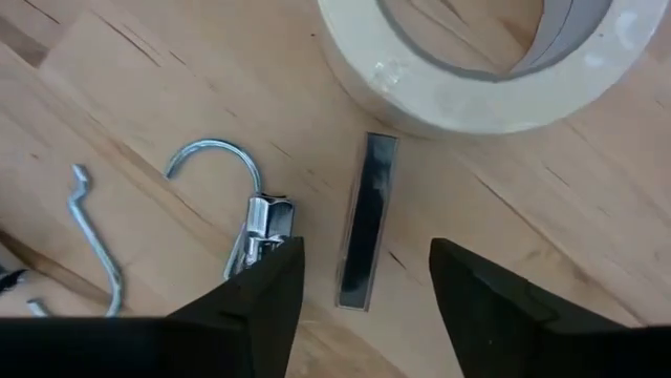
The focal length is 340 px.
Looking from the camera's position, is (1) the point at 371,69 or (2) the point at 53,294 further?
(2) the point at 53,294

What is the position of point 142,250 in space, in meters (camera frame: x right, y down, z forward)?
(-0.085, 0.026, 0.148)

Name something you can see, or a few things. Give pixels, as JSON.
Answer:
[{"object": "bent wire hook", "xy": [93, 236]}]

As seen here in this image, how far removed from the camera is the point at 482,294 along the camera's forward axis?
0.075m

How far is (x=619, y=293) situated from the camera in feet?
0.501

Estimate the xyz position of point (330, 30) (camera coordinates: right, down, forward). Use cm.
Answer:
(-0.2, -5.0, 10.5)

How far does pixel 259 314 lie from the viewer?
0.208ft

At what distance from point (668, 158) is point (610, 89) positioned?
4.0 cm

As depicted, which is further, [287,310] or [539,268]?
[539,268]

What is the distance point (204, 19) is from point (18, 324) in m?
0.137

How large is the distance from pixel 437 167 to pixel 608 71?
0.065m

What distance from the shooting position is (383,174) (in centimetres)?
13.1

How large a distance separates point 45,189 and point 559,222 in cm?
22.6

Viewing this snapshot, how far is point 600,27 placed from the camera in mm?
106

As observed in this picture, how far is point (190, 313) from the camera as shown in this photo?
59mm

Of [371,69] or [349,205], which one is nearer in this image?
[371,69]

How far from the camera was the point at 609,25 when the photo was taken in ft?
0.346

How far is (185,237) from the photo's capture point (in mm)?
148
